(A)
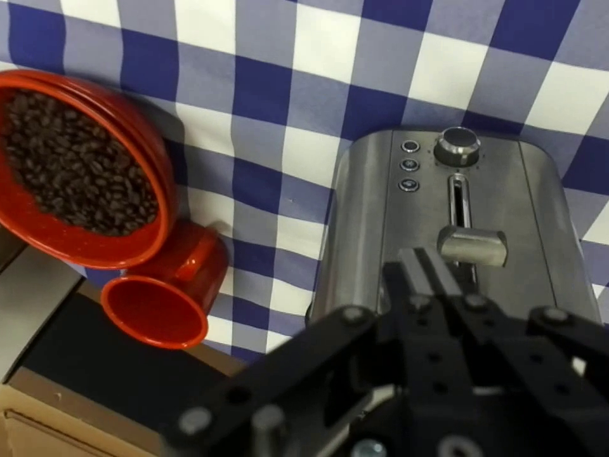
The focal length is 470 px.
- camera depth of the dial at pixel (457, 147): 27.9 cm
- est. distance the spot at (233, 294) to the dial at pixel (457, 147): 30.4 cm
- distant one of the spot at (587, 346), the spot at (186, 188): The spot at (186, 188)
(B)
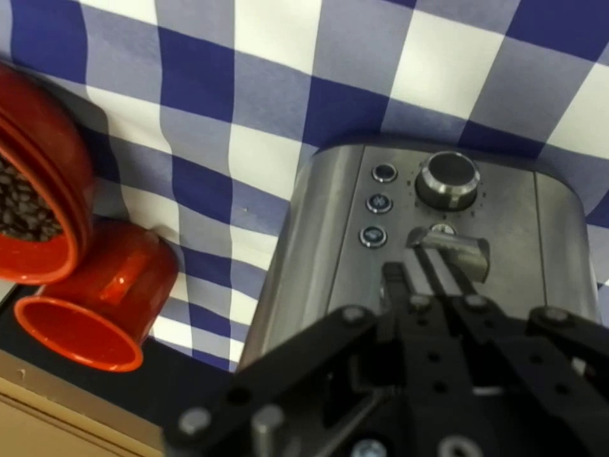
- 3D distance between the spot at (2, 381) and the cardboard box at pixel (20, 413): 7.9 cm
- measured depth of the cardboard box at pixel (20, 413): 79.3 cm
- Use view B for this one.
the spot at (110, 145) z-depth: 31.4 cm
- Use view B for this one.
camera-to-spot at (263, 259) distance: 36.1 cm
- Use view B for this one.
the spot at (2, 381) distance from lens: 75.1 cm
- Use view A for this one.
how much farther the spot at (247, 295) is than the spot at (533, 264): 26.8 cm
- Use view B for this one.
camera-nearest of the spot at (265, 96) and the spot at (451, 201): The spot at (451, 201)
